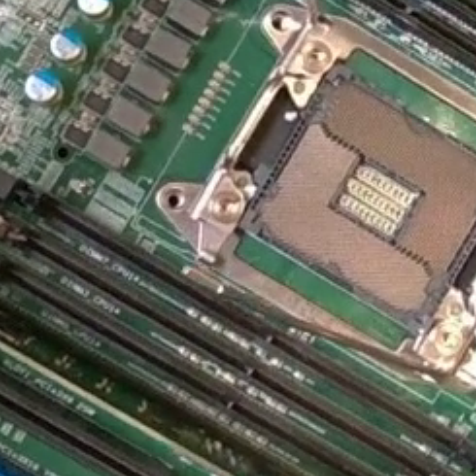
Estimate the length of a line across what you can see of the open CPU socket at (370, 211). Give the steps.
True size: about 7.8 cm
Opposite edges: (307, 324), (445, 79)
Apparent size = sqrt((445 - 307)^2 + (324 - 79)^2) = 281 px
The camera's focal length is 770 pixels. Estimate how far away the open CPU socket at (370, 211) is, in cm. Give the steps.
Distance from the camera = focal length * true size / apparent size = 770 * 7.8 / 281 = 21.4 cm
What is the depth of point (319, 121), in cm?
20.6
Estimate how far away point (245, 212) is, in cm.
20.4
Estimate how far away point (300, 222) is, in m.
0.206
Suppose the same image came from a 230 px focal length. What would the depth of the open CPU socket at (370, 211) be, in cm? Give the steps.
Distance from the camera = focal length * true size / apparent size = 230 * 7.8 / 281 = 6.4 cm
